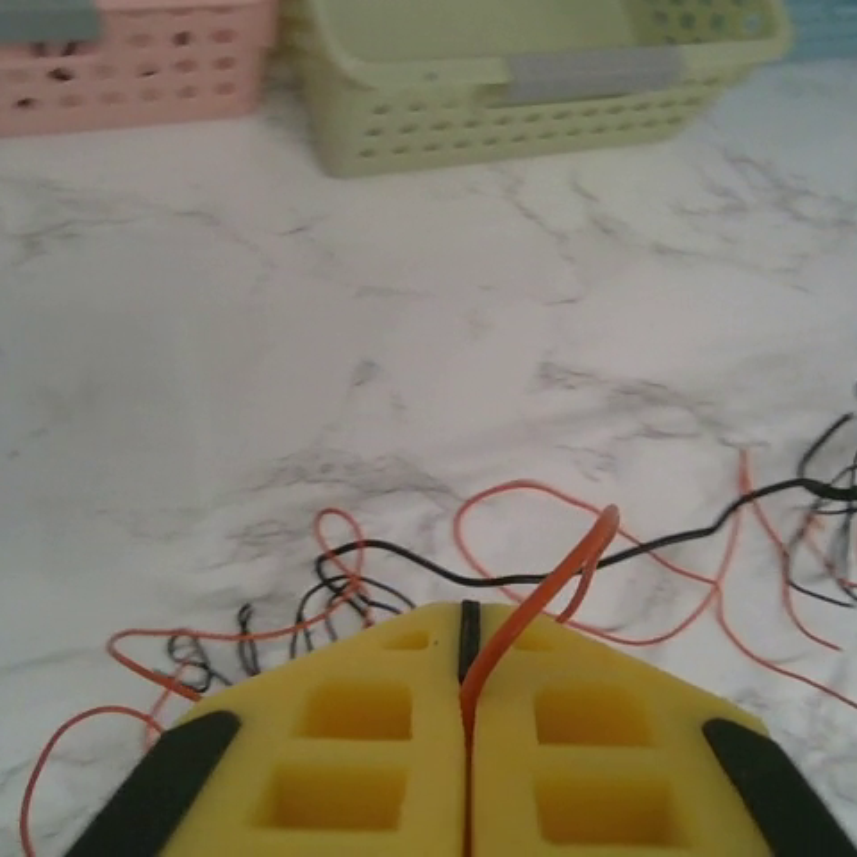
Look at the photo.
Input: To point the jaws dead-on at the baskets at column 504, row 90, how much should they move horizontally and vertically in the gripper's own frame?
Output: 0.9 cm right / 5.6 cm up
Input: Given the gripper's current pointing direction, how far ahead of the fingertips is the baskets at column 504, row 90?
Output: Approximately 21.8 cm
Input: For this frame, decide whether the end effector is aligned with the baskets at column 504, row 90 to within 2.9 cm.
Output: Nope
